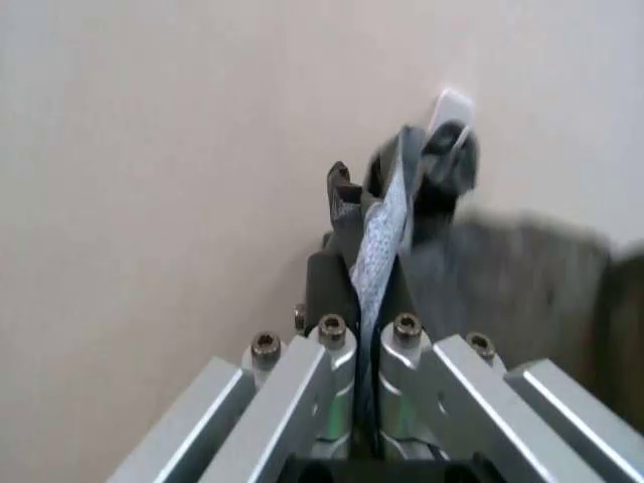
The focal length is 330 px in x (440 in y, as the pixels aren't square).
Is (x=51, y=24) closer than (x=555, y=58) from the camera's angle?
Yes

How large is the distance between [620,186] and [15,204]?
0.768 meters

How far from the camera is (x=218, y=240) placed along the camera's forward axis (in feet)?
1.308

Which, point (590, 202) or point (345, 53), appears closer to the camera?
point (345, 53)

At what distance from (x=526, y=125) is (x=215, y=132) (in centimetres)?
39.0

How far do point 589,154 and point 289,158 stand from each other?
0.408m

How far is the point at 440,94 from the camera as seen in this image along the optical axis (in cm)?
39.8

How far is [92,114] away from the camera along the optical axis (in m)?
0.347

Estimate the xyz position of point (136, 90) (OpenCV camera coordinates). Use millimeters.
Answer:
(-199, -124, 349)

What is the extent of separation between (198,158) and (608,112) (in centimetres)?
52.9

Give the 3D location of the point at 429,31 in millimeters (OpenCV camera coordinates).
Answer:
(125, -185, 380)

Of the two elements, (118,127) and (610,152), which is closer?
(118,127)

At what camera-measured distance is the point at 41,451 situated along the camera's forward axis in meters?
0.423

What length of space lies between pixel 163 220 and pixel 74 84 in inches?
5.33

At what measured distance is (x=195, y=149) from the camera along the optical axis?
37.1 cm

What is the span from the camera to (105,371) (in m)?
0.413

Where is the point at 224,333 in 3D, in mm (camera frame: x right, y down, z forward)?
(-126, 88, 426)

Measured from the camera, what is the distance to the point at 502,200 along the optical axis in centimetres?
44.3

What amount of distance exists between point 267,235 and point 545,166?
0.378 metres

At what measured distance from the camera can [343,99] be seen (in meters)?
0.383

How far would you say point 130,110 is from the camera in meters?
0.352
